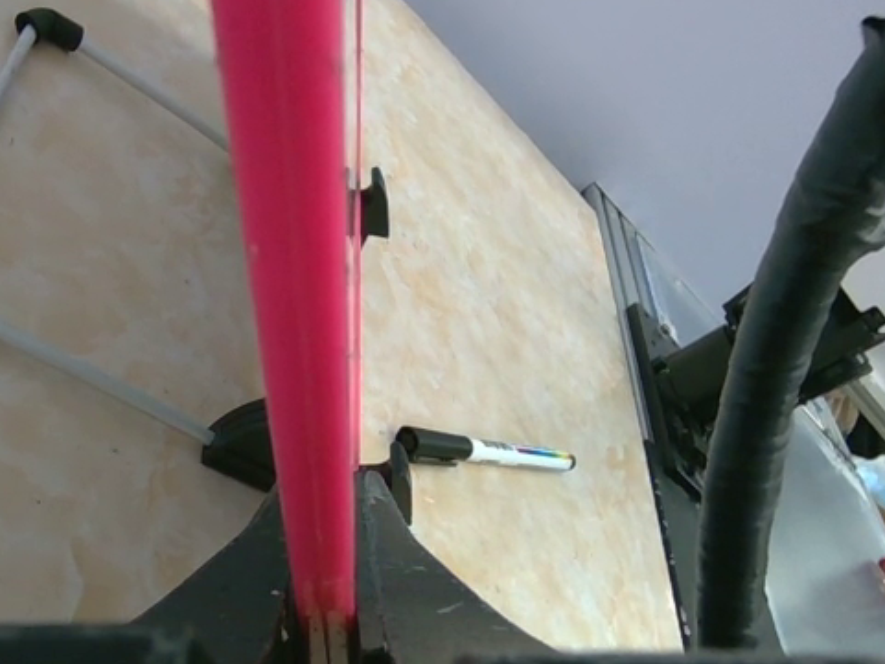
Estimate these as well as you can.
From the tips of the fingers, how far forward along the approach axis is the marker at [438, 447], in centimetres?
about 11.1 centimetres
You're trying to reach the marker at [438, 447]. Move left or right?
right
